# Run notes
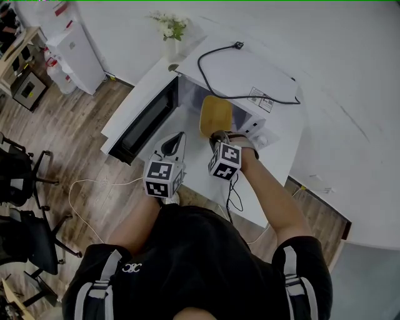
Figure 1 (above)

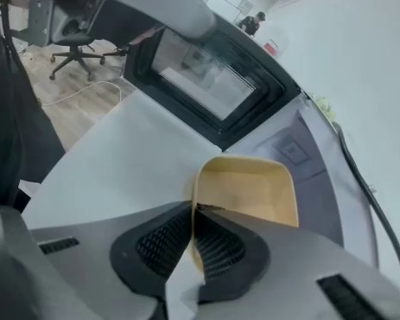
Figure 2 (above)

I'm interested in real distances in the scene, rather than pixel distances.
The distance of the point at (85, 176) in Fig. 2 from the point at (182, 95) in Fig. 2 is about 27cm.
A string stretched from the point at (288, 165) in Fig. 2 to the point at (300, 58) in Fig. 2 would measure 90cm.
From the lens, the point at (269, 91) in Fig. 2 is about 21cm away.
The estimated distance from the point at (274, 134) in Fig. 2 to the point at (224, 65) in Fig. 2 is 18cm.
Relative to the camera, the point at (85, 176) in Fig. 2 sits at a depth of 18cm.
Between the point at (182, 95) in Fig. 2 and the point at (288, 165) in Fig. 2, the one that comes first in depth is the point at (182, 95) in Fig. 2.
